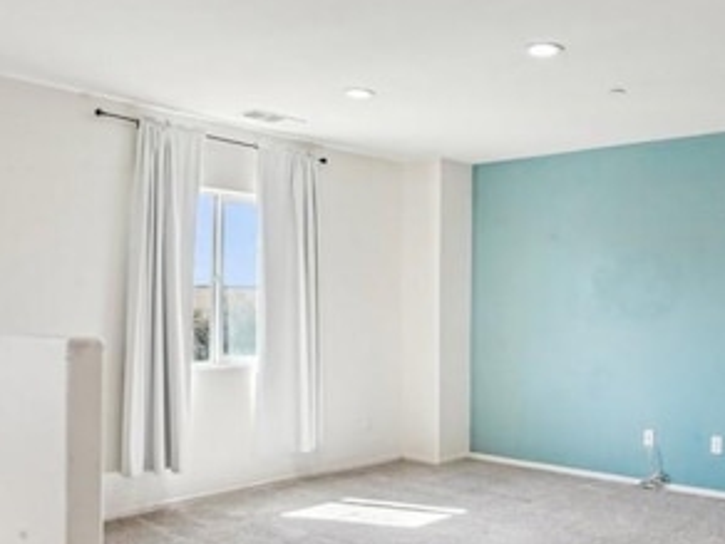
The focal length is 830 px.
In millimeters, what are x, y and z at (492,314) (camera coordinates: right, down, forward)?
(1069, 343, 6630)

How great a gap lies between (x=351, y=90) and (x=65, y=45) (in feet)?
4.58

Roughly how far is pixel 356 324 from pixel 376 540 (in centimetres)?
224

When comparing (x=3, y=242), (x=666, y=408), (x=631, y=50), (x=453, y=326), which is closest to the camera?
(x=631, y=50)

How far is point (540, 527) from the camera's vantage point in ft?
15.0

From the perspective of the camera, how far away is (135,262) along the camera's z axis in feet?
16.6

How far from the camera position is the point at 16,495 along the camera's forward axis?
3.07 metres

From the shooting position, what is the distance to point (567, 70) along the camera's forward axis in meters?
3.96

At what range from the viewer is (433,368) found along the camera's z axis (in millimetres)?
6540

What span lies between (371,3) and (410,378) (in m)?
4.03

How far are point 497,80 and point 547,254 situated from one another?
7.67 feet

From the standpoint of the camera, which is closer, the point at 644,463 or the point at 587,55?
the point at 587,55

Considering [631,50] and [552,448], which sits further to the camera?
[552,448]

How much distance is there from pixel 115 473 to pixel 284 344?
1349 mm

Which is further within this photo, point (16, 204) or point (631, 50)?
point (16, 204)

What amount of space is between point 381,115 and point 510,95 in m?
0.93

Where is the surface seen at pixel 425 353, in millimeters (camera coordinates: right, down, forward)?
(527, 656, 6620)

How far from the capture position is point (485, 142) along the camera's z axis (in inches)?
231

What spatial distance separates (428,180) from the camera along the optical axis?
663cm

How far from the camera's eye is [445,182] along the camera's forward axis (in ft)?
21.6

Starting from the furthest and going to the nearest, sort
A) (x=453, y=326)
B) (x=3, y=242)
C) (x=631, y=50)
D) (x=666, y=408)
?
1. (x=453, y=326)
2. (x=666, y=408)
3. (x=3, y=242)
4. (x=631, y=50)

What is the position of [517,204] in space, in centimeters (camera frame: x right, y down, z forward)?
(124, -53, 648)

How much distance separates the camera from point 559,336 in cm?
615
